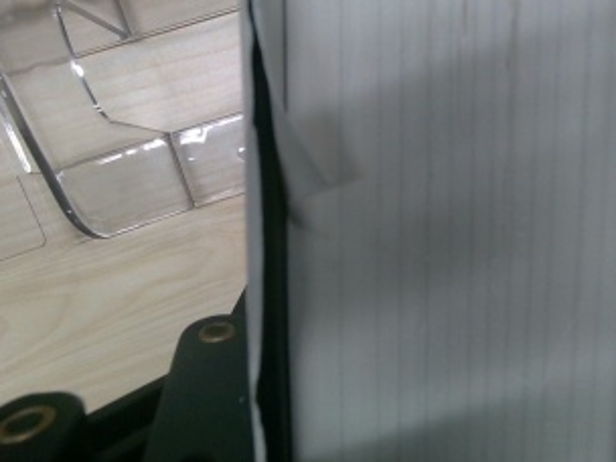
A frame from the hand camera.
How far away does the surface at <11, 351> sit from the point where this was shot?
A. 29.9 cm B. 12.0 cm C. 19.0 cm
A
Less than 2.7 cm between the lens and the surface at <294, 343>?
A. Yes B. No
B
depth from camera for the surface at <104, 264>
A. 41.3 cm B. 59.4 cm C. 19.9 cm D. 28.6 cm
D
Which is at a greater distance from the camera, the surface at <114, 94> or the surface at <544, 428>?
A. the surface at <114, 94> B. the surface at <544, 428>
A
